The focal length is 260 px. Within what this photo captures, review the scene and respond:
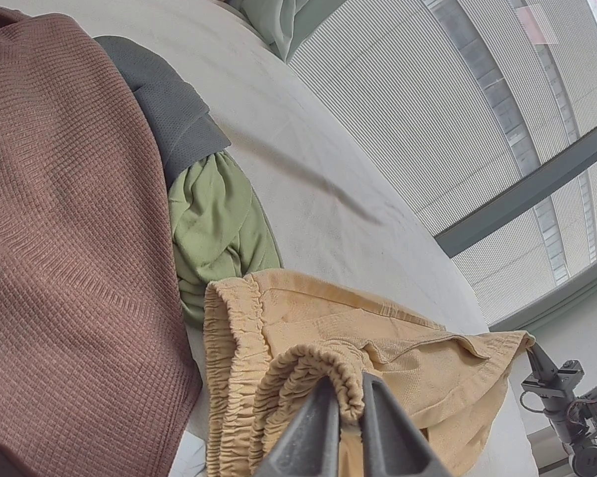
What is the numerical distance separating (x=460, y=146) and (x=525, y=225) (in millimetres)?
686

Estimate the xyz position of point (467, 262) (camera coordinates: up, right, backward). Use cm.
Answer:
(-14.4, 101.8, -134.2)

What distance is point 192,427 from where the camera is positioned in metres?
0.114

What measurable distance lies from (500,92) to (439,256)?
83.3 centimetres

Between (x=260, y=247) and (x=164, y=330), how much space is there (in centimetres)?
8.3

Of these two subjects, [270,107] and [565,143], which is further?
[565,143]

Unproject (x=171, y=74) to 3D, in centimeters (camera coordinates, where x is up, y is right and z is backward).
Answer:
(13.7, -11.1, -18.8)

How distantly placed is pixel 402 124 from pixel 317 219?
3.024ft

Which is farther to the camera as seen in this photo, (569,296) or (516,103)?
(569,296)

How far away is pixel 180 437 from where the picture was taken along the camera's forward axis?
100mm

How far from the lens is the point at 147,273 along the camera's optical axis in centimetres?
12.9

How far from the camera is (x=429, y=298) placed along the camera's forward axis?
0.538 metres

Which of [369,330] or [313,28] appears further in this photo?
[313,28]

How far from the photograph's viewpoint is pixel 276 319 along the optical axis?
0.544 ft

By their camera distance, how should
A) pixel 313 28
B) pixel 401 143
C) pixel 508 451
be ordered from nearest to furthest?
pixel 508 451, pixel 313 28, pixel 401 143

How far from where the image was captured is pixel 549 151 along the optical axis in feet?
3.104

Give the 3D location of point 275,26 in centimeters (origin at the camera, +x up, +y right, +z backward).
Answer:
(71.9, -10.6, -73.2)

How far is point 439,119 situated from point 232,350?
1.219 m

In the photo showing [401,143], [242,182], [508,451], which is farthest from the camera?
[401,143]

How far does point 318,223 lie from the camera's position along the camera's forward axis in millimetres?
343

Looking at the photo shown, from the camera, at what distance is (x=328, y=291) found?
8.89 inches

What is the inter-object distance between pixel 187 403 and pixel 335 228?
0.297 meters

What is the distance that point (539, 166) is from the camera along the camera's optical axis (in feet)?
3.284
